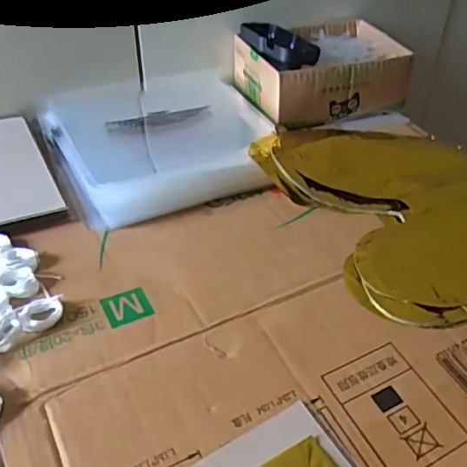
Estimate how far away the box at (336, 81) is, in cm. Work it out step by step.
Edge pixels: (233, 81), (411, 65)
Actual span ~ 22.0 cm
Span in pixels = sqrt((411 - 233)**2 + (81 - 65)**2) = 179 px
Focal length ~ 580 px
Depth = focal length * actual span / span in pixels = 580 * 22.0 / 179 = 71.3 cm
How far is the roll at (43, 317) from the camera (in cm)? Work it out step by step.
Edge pixels: (19, 323), (63, 305)
Actual span ~ 3.4 cm
Span in pixels = sqrt((63 - 19)**2 + (323 - 305)**2) = 48 px
Depth = focal length * actual span / span in pixels = 580 * 3.4 / 48 = 41.1 cm
